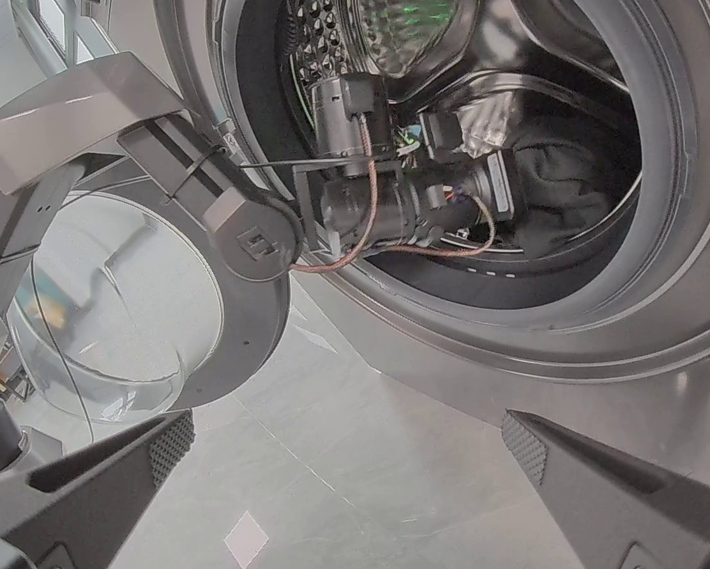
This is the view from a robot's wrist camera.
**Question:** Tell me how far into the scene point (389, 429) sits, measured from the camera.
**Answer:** approximately 22.9 in

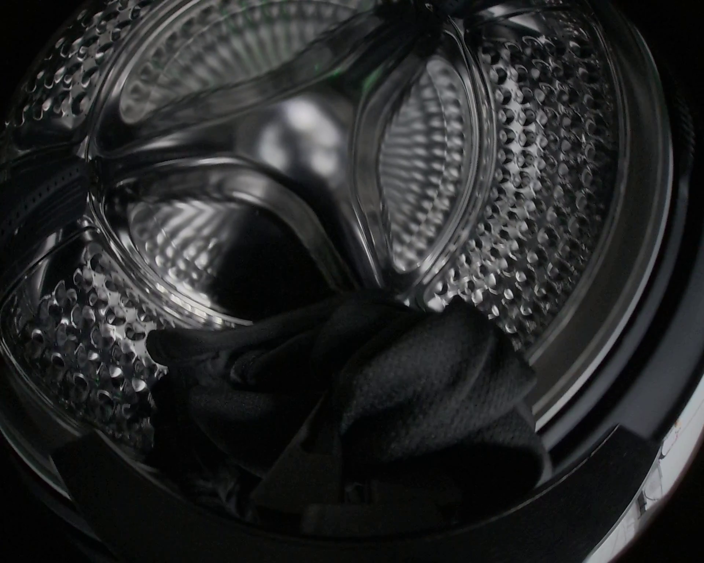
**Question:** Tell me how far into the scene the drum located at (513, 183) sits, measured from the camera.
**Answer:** approximately 7.3 in

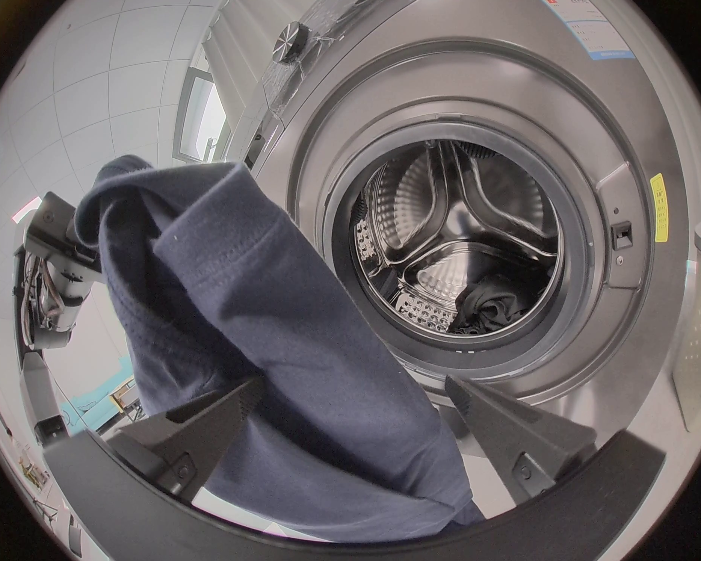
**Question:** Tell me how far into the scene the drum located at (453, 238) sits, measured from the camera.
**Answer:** approximately 16.9 in

